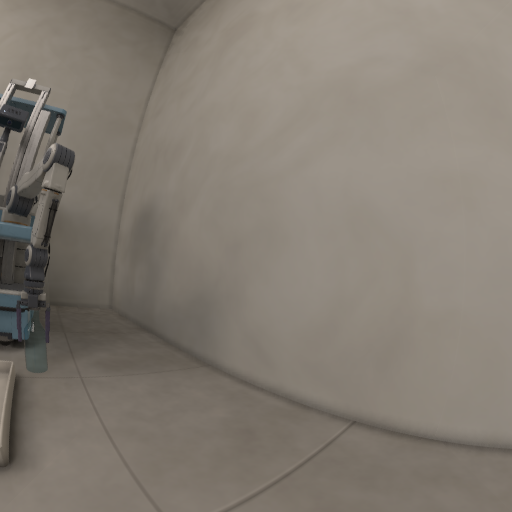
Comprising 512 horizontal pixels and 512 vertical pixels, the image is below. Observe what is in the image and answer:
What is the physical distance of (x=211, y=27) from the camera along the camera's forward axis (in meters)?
1.543

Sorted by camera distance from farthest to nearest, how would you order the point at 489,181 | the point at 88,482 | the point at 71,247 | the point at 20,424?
1. the point at 71,247
2. the point at 489,181
3. the point at 20,424
4. the point at 88,482

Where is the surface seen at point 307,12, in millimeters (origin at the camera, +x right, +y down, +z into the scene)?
(234, -1107, 828)

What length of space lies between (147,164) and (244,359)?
5.304ft

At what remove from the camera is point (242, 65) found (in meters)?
1.106

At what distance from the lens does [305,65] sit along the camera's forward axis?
807 mm

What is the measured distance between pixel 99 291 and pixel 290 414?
6.424 feet

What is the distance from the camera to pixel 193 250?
3.760 feet

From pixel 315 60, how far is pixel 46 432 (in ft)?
4.321

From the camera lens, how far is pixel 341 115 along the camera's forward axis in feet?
2.251

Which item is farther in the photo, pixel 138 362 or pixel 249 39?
pixel 249 39

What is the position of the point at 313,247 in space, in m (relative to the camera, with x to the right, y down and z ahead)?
(0.157, -0.023, 0.714)

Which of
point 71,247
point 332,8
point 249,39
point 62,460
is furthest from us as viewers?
point 71,247

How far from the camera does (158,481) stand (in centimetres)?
29.4

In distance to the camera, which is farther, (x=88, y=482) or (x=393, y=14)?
(x=393, y=14)

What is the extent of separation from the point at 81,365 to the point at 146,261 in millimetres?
892

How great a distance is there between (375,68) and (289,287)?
0.726m

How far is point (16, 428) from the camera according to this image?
0.283 meters

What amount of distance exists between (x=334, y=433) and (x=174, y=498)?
0.380m

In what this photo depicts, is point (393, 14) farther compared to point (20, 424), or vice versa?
point (393, 14)

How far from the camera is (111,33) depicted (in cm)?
181.0

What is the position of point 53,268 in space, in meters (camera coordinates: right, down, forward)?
(-1.603, 0.099, 1.672)

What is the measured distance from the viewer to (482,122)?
39.8 centimetres
